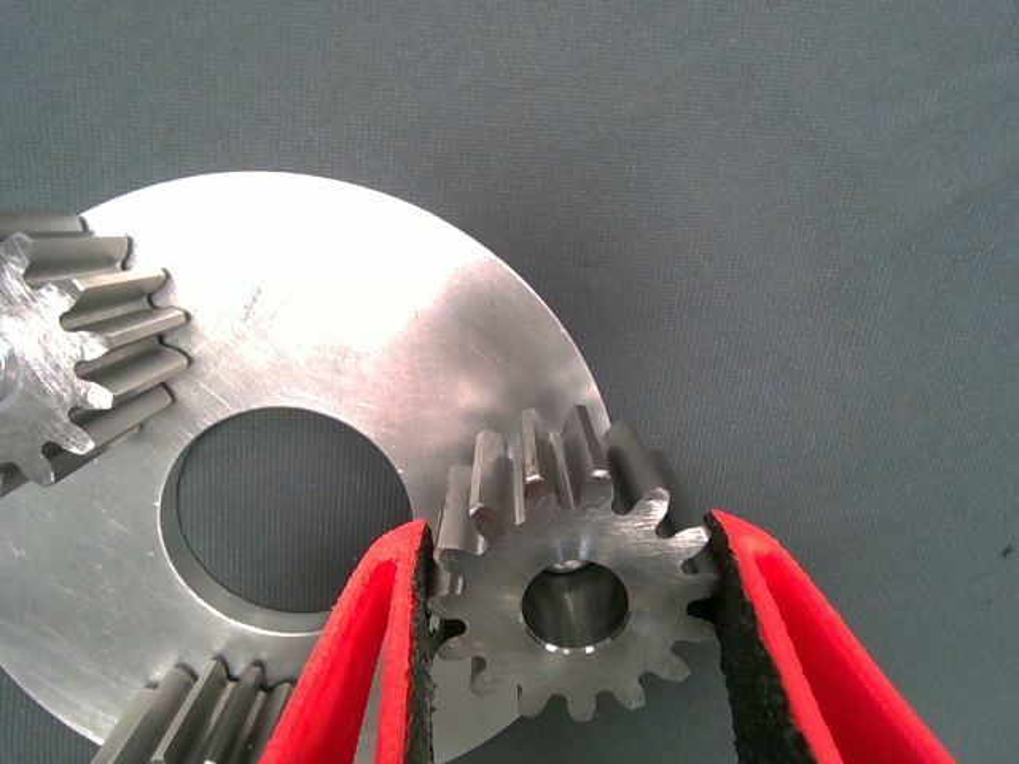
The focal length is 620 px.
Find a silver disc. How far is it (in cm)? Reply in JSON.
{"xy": [341, 303], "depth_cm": 11.5}
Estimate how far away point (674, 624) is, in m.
0.087
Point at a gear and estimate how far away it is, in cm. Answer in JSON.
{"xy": [567, 576], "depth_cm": 9.4}
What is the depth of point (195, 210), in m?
0.110
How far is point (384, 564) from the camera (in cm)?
8.2
